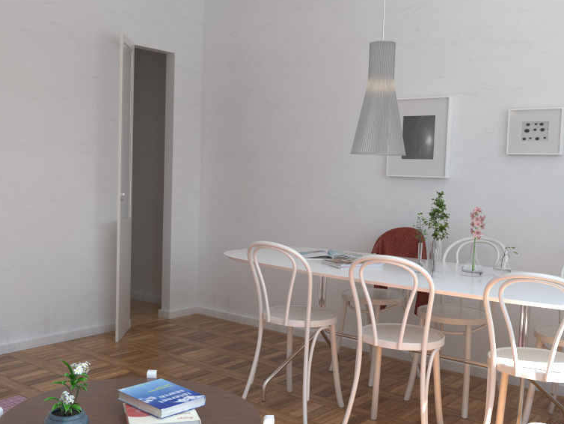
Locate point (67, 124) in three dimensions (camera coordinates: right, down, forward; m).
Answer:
(-1.52, -0.62, 4.64)

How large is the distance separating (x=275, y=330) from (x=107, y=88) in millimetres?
2266

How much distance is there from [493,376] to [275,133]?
293 cm

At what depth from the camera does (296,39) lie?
5.07m

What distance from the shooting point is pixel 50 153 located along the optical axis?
454 cm

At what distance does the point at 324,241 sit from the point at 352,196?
1.37ft

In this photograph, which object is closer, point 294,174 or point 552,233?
point 552,233

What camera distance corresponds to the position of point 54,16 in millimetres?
4497

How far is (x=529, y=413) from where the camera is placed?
3.36 meters

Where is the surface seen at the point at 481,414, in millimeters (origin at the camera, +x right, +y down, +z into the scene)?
(1068, 1086, 3599)

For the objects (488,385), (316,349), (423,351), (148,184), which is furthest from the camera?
(148,184)

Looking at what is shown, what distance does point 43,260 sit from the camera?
455 centimetres

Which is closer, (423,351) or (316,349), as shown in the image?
(423,351)

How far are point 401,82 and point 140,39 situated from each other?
204cm

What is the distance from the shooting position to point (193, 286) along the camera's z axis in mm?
5748

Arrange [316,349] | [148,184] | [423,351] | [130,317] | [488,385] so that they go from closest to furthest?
[488,385], [423,351], [316,349], [130,317], [148,184]

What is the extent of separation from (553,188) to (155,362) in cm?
268

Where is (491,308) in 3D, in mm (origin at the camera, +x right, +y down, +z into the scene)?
(1168, 536, 3749)

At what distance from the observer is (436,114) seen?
436 centimetres

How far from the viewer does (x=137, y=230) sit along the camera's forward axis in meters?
6.26

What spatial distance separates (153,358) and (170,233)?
1384mm

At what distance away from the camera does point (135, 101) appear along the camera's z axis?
20.4 feet

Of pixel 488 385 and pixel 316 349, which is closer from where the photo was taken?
pixel 488 385
